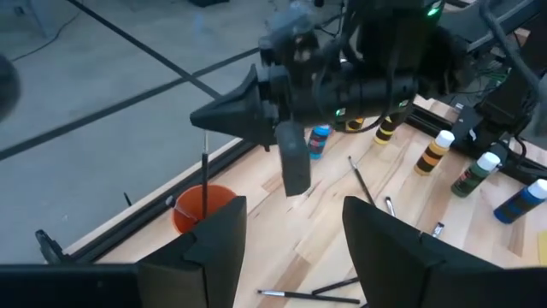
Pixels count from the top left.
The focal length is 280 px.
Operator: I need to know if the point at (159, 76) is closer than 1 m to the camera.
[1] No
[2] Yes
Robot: 1
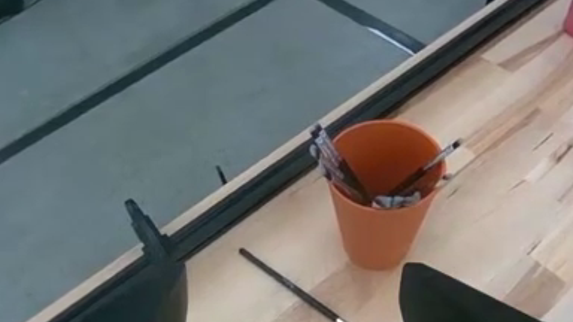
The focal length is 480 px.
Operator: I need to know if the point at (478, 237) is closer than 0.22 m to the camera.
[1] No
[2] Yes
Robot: 1
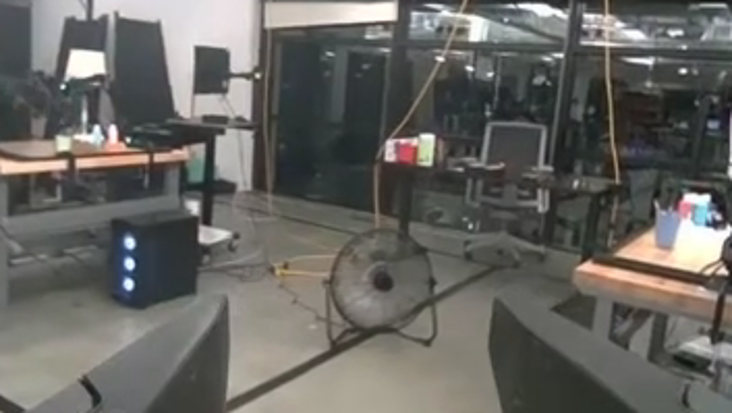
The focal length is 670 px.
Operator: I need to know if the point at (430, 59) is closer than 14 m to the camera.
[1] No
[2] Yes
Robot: 2
